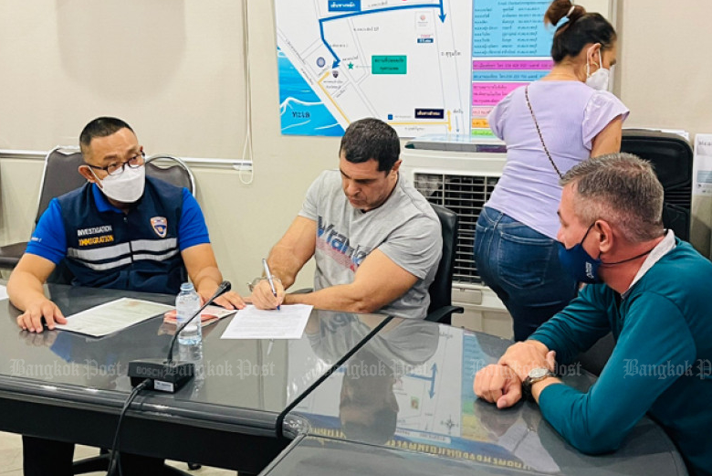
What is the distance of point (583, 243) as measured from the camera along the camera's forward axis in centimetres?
146

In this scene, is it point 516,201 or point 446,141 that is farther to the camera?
point 446,141

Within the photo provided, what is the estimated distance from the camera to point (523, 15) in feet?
9.84

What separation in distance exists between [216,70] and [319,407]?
2406 mm

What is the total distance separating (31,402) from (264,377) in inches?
20.6

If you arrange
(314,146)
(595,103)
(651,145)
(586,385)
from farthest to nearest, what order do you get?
(314,146) > (651,145) > (595,103) > (586,385)

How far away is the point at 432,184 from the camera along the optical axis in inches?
119

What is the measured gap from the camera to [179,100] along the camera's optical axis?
12.0 ft

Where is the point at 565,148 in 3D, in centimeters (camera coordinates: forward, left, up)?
(225, -63, 27)

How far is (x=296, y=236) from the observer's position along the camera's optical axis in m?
2.53

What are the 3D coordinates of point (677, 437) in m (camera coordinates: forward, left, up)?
(1.44, -0.62, -0.38)

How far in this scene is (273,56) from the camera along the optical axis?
341cm

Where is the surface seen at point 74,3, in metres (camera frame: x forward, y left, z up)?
(3.73, 1.40, 1.17)

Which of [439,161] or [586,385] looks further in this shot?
[439,161]

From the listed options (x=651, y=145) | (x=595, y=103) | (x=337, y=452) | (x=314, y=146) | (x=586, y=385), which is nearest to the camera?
(x=337, y=452)

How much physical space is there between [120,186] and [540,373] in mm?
1482

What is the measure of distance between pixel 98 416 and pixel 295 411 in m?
0.46

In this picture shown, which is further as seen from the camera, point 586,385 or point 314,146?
point 314,146

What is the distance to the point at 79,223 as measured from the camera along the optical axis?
7.87 ft

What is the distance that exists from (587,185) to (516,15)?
1763 millimetres

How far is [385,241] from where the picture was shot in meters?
2.27

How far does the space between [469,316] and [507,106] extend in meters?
1.13

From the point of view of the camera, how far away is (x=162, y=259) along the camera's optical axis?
8.25 feet
